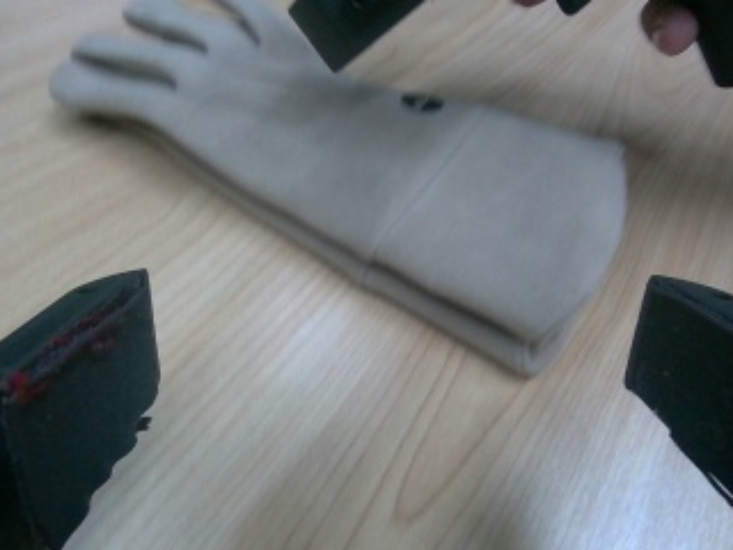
**What's the z-distance of point (397,448) from the camera? Roughly is fine. Don't use digits.**
Thirteen centimetres.

**distance from camera to point (65,441)? Roughly is fine. Don't use digits.**
Six centimetres.

**Tell me the distance from the viewpoint to point (610,136). Roughly is fine. Don't use digits.**
Twenty-three centimetres.

**Range to point (113,445)? Roughly is fine. Don't use digits.**
Seven centimetres.

**Looking at this photo, what's the depth of point (720,514)? Roughly is fine. Don't use digits.**
Twelve centimetres.

**Give me the range from the camera to point (134,143). Roughly is fine. Don't use digits.**
Twenty-two centimetres.

